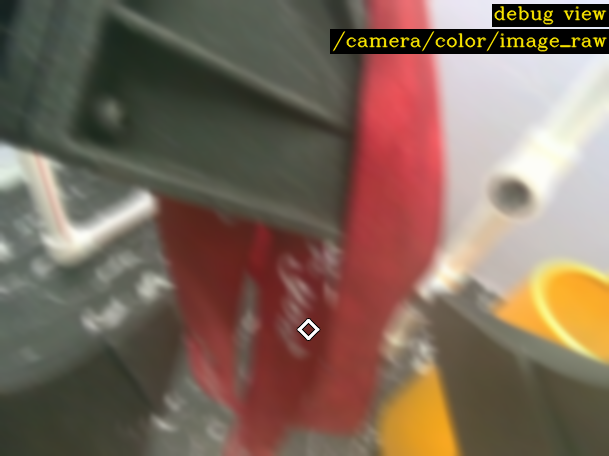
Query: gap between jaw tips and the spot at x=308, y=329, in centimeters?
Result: Approximately 4.7cm.
